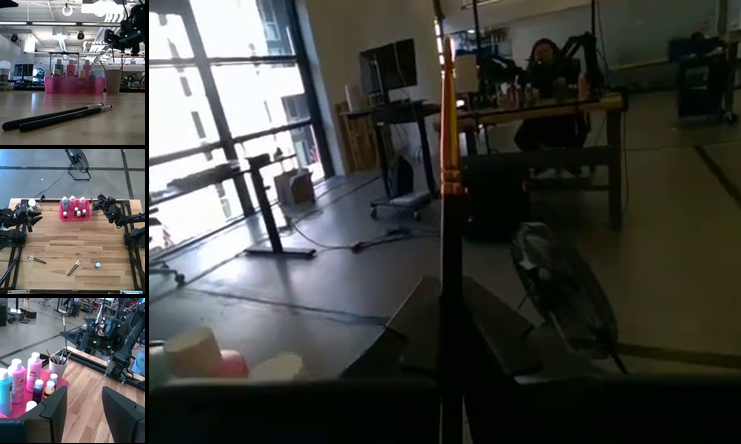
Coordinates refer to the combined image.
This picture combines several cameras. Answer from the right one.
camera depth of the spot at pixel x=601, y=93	277 cm
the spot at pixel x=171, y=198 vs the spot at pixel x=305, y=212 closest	the spot at pixel x=171, y=198
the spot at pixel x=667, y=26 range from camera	508 cm
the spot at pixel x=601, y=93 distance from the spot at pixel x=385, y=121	162 cm
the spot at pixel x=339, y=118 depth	524 cm
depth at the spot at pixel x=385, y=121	324 cm
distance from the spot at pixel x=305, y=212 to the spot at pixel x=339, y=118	170 cm
